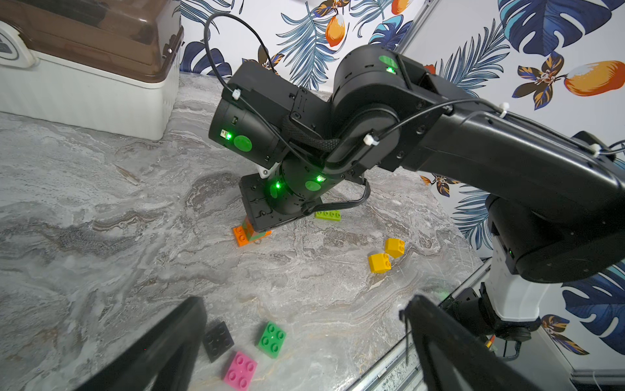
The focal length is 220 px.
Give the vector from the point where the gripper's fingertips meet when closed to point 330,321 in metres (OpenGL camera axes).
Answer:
(0.039, -0.170, -0.283)

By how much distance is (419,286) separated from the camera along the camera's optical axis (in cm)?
50.3

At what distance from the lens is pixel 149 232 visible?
33.7 centimetres

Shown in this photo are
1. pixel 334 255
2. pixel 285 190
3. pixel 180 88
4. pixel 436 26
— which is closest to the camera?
pixel 285 190

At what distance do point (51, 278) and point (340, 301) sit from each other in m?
0.41

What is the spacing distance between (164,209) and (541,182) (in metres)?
0.47

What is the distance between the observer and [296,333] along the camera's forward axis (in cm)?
34.7

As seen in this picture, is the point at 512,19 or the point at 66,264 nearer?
the point at 66,264

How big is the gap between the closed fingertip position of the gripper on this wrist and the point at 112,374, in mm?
64

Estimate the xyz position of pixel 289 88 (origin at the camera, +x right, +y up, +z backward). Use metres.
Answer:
(-0.016, 0.078, -0.189)

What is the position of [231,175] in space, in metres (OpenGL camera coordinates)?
(-0.157, 0.020, -0.455)

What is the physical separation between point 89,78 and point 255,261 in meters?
0.35

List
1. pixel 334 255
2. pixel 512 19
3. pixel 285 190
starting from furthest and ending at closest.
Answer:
pixel 512 19, pixel 334 255, pixel 285 190

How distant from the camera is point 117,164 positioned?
14.59 inches

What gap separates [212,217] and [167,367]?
13.11 inches

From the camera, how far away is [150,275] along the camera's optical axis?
0.31 metres

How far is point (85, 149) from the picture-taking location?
14.22 inches

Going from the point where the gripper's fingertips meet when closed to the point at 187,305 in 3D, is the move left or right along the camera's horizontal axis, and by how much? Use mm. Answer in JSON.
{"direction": "left", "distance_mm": 47}

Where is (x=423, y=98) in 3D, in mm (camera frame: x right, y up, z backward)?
(81, 56, -151)

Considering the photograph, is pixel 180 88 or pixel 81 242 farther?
pixel 180 88

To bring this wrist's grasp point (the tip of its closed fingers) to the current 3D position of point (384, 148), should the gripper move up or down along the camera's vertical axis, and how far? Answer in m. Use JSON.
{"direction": "up", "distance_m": 0.076}

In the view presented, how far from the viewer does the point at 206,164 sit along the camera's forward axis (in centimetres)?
44.4

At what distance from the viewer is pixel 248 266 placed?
371mm

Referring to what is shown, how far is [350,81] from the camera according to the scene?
16.4cm

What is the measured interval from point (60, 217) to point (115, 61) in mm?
218

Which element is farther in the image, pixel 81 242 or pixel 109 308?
pixel 81 242

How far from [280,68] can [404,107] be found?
2.128 feet
